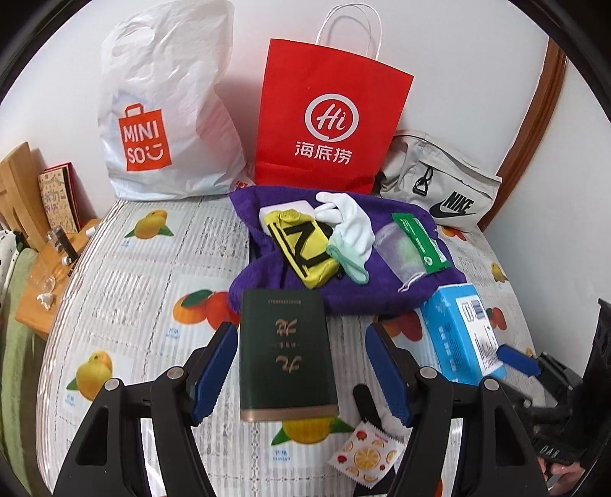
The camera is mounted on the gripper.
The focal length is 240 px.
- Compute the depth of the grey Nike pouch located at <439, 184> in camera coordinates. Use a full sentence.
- Measured from the camera, the grey Nike pouch located at <439, 184> is 39.8 cm away.
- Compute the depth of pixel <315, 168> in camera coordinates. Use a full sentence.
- Measured from the camera, pixel <315, 168> is 39.0 cm away.
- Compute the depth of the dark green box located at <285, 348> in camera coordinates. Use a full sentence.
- Measured from the camera, the dark green box located at <285, 348> is 18.6 cm away.
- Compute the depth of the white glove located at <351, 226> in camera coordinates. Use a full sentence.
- Measured from the camera, the white glove located at <351, 226> is 32.7 cm away.
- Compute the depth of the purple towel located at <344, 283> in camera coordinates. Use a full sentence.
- Measured from the camera, the purple towel located at <344, 283> is 30.3 cm away.
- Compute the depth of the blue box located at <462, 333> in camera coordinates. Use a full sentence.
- Measured from the camera, the blue box located at <462, 333> is 23.4 cm away.
